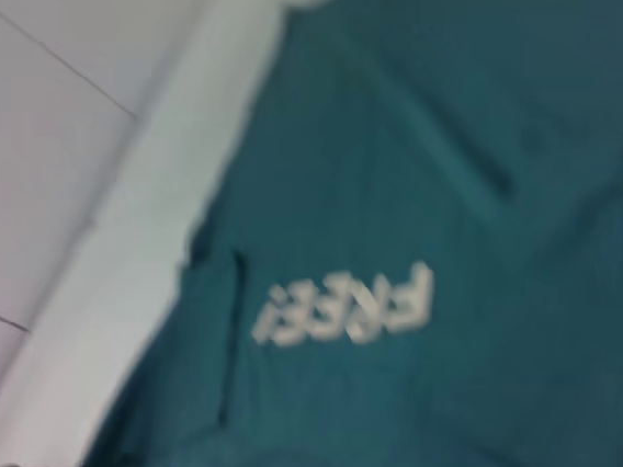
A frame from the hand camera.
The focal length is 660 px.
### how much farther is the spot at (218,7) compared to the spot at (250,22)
~16.8 centimetres

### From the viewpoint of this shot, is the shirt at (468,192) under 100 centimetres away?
yes

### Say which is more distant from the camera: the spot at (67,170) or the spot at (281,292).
the spot at (67,170)

